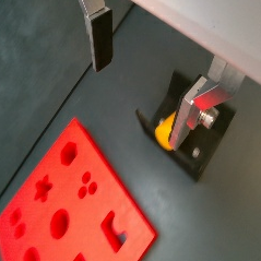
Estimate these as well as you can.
how far away is the peg at <163, 133> from the camera in this shot
I need it in millimeters. Roughly is fine. Return JSON.
Answer:
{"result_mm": 257}
Looking at this photo, what's the depth of the red board at <69, 208> in millimeters? Roughly is fine. Return JSON.
Answer:
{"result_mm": 296}
Tell me the distance from the viewpoint to the spot at <137, 80>. I need it in millimeters. Roughly is fine. Return JSON.
Answer:
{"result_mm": 393}
Is the spot at <193, 257> less than 500 millimeters from the camera? Return JSON.
Answer:
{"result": true}
I need to know which of the spot at <61, 204> and the spot at <134, 61> is farther from the camera. Return JSON.
Answer:
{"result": "spot at <134, 61>"}
